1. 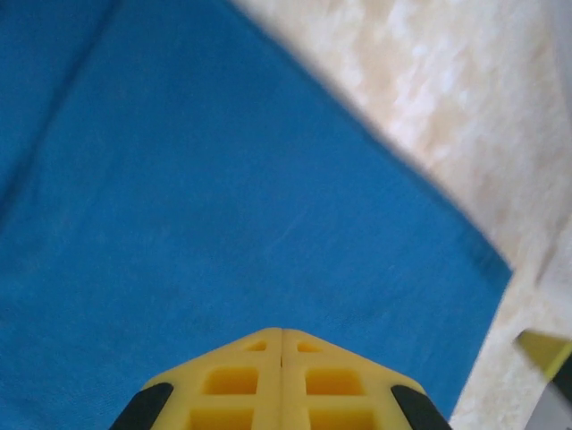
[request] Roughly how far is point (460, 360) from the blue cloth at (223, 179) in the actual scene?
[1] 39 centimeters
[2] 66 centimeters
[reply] 1
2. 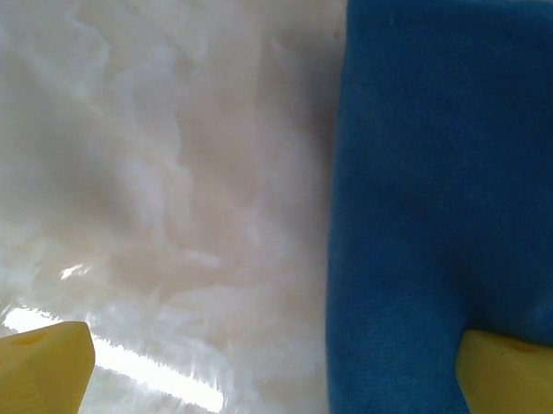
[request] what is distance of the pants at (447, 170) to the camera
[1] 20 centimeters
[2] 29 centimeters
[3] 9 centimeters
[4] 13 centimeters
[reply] 3
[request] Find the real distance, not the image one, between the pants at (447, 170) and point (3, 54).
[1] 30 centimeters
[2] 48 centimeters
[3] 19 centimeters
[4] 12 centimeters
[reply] 4
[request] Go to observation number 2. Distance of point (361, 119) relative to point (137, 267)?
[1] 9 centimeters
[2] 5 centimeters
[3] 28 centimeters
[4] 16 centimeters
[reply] 1
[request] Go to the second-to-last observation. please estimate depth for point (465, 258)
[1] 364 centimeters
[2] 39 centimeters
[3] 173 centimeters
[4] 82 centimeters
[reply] 2
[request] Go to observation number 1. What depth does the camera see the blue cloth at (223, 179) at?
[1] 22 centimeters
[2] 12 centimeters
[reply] 1
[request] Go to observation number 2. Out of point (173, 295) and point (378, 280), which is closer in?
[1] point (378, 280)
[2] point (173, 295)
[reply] 1
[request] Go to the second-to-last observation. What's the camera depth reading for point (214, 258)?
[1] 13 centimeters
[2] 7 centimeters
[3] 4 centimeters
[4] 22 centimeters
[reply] 4
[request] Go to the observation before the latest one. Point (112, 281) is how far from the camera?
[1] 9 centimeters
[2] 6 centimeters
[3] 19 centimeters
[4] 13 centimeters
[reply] 3
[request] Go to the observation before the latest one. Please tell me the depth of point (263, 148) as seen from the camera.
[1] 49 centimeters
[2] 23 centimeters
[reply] 2
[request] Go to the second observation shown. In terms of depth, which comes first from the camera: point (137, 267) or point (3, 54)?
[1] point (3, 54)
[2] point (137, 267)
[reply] 1
